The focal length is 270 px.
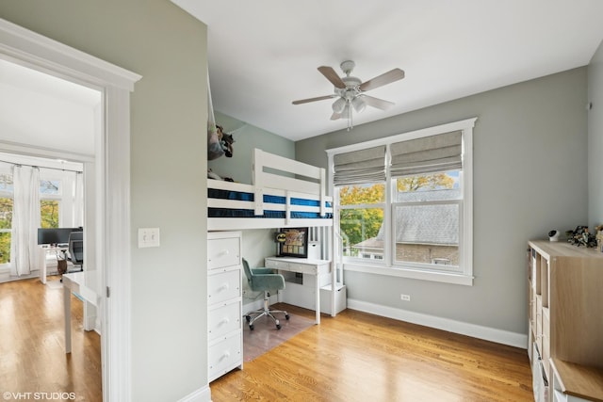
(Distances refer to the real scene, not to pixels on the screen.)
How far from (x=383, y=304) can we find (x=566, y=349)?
7.55ft

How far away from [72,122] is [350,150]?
333 cm

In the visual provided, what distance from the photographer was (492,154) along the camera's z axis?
289 centimetres

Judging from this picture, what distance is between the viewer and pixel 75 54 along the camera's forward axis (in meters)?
1.32

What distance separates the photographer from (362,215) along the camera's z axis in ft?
12.9

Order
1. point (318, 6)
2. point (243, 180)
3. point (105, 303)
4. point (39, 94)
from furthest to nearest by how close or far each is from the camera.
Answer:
point (243, 180) → point (39, 94) → point (318, 6) → point (105, 303)

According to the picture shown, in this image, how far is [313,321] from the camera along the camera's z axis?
3414mm

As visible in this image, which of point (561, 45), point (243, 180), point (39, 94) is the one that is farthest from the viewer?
point (243, 180)

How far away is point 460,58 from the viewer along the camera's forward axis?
2307 mm

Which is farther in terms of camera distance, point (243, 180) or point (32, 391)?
point (243, 180)

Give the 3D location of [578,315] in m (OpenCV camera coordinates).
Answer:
(1.42, 0.59, 1.39)

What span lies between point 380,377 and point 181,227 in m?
1.98

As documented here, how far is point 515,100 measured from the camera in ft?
9.04

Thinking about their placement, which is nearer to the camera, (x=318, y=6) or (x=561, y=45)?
(x=318, y=6)

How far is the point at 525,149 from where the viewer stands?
2.71 m

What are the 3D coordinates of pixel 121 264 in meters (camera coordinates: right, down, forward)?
(-0.98, 0.34, 1.48)

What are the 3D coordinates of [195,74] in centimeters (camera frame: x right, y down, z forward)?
(-73, -87, 187)

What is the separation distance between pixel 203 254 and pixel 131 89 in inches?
43.2

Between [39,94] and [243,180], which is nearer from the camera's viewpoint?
[39,94]

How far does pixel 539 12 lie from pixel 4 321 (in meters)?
5.70

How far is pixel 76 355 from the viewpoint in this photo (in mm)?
2477

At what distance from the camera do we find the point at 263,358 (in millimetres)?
2553

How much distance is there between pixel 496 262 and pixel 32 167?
7.67 metres
